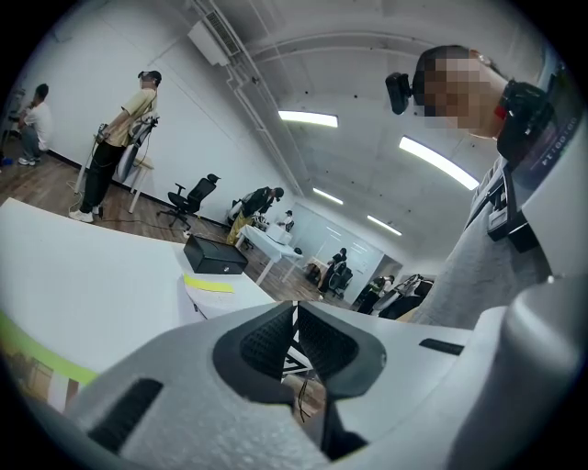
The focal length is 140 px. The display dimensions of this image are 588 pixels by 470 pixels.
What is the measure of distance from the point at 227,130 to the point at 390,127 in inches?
137.66

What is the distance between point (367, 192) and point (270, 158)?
3464 millimetres

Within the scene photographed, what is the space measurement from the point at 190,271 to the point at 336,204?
18.665ft

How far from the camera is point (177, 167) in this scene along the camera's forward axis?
226.1 cm

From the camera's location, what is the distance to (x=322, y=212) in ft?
18.545

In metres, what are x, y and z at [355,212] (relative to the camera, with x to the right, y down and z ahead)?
(2.430, -0.804, 5.227)

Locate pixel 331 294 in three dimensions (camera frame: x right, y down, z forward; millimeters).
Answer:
(1235, 2044, 4296)

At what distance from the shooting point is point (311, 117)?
6.162 feet

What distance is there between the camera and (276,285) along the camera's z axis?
266.9 centimetres

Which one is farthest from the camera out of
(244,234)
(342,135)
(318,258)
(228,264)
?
(318,258)

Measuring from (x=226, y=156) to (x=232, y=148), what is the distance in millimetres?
274

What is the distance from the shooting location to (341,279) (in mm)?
4309

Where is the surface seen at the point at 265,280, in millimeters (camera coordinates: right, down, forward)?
(-556, 924, 2570)

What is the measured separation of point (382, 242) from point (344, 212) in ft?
6.176

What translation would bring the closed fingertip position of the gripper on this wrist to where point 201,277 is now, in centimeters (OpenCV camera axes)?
(-32.3, 10.1, 30.2)

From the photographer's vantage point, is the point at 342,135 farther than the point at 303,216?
No

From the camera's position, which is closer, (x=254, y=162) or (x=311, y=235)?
(x=254, y=162)

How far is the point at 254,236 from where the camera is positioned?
2135 mm

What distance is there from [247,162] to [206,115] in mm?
1671

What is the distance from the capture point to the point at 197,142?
2.320 meters

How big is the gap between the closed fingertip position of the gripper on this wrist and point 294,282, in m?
3.536

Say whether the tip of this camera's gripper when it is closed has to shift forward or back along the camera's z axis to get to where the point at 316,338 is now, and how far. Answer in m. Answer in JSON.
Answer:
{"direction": "back", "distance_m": 0.029}

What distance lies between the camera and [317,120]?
6.220ft

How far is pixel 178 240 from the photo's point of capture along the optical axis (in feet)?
5.796

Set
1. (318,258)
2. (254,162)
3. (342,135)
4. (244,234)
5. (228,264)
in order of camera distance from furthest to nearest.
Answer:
(318,258), (254,162), (342,135), (244,234), (228,264)

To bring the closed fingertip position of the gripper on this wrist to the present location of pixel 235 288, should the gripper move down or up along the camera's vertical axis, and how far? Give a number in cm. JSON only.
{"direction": "down", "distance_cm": 16.3}

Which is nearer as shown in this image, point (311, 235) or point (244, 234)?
point (244, 234)
